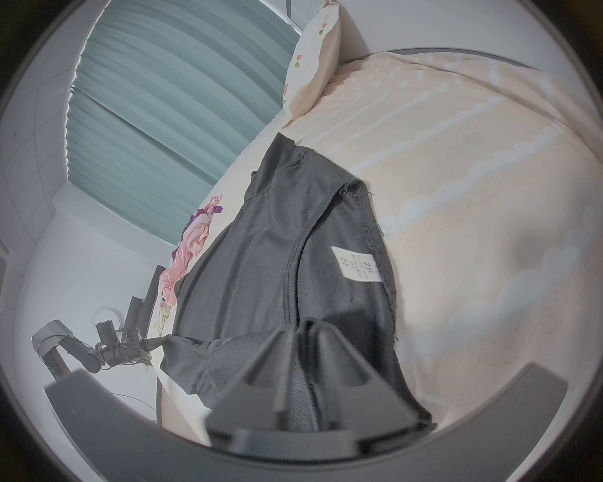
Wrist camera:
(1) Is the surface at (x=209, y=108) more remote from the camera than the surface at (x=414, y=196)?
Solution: Yes.
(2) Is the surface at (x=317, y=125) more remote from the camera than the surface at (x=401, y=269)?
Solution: Yes.
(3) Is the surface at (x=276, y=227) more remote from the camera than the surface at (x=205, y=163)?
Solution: No.
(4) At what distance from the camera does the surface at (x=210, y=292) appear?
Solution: Approx. 25.6 centimetres.
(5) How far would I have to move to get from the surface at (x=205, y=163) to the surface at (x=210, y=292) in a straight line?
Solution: Approx. 166.3 centimetres.
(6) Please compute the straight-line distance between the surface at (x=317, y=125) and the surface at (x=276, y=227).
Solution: Approx. 25.9 centimetres.
